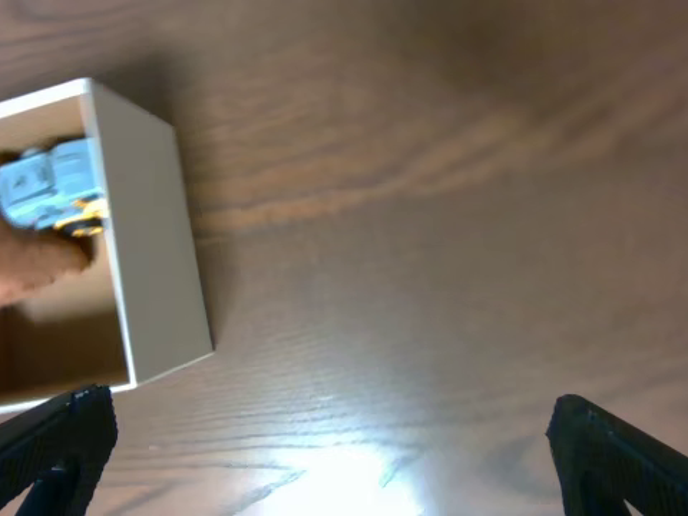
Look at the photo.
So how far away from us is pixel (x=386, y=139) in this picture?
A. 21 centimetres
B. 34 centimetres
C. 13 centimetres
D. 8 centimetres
B
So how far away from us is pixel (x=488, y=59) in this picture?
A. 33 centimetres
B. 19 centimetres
A
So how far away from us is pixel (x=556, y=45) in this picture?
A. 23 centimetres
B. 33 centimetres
B
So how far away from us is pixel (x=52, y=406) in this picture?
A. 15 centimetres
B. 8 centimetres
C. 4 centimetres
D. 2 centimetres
B
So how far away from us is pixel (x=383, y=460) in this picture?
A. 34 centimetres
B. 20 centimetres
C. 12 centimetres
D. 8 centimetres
A
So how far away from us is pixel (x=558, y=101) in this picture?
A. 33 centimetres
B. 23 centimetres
A
